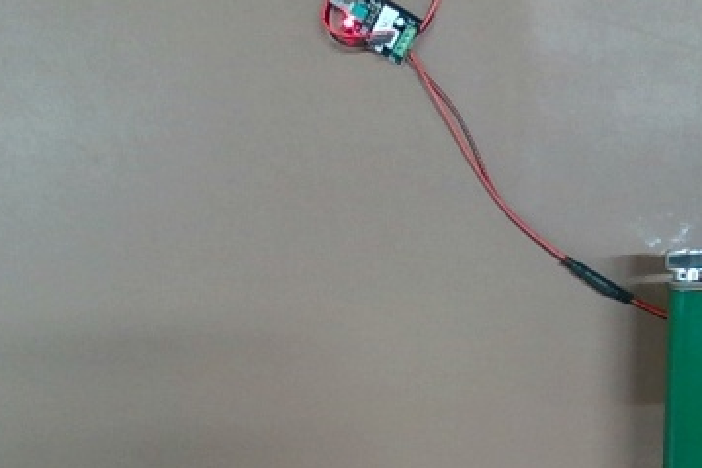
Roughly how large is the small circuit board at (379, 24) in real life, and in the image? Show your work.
Actual span ≈ 5.5 cm
Edge pixels: (344, 4), (412, 43)
Apparent span = √((412 − 344)² + (43 − 4)²) = 78 px
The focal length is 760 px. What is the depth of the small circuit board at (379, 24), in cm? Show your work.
Distance = focal length × actual span / apparent span = 760 × 5.5 / 78 = 53.6 cm
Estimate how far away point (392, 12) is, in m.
0.534
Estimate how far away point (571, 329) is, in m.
0.586
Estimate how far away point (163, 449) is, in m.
0.606
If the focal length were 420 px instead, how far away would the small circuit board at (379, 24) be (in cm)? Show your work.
Distance = focal length × actual span / apparent span = 420 × 5.5 / 78 = 29.6 cm
